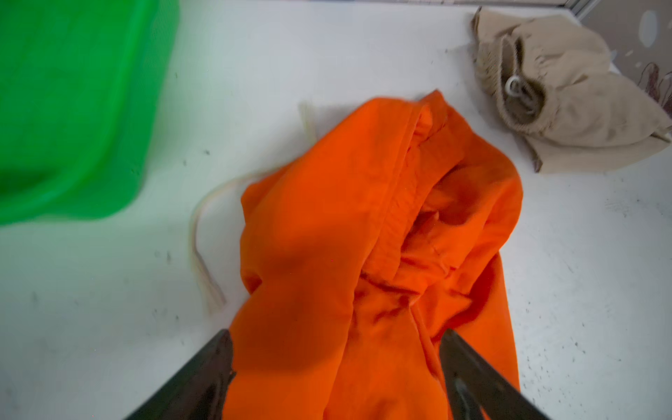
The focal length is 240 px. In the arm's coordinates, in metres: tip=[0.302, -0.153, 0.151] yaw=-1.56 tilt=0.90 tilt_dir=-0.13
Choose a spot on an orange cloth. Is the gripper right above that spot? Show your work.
Orange cloth: at (381, 223)
Spot straight below the gripper: (313, 332)
Offset right in the image: about 0.052 m
Offset up in the image: about 0.072 m
Image right, in the arm's axes = (cos(yaw), sin(yaw)) = (cos(-1.56), sin(-1.56)) = (0.011, -1.000)
Image up, in the arm's axes = (-sin(yaw), cos(yaw)) = (1.000, 0.011)
Move = offset right * image right + offset up * image up = 0.052 * (0.011, -1.000) + 0.072 * (1.000, 0.011) = (0.073, -0.051) m
New position = tip + move = (0.302, -0.153) + (0.073, -0.051) = (0.375, -0.204) m
Length of the move = sqrt(0.073^2 + (-0.051)^2) = 0.089 m
Lined up (within 0.02 m)? 0.089 >= 0.02, so no
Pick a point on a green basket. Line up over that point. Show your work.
Green basket: at (85, 53)
Spot straight below the gripper: (313, 332)
Offset right in the image: about -0.273 m
Offset up in the image: about 0.275 m
Image right, in the arm's axes = (cos(yaw), sin(yaw)) = (cos(-1.56), sin(-1.56)) = (0.011, -1.000)
Image up, in the arm's axes = (-sin(yaw), cos(yaw)) = (1.000, 0.011)
Move = offset right * image right + offset up * image up = -0.273 * (0.011, -1.000) + 0.275 * (1.000, 0.011) = (0.272, 0.276) m
New position = tip + move = (0.302, -0.153) + (0.272, 0.276) = (0.574, 0.123) m
Length of the move = sqrt(0.272^2 + 0.276^2) = 0.388 m
Lined up before the move (within 0.02 m)? 0.388 >= 0.02, so no
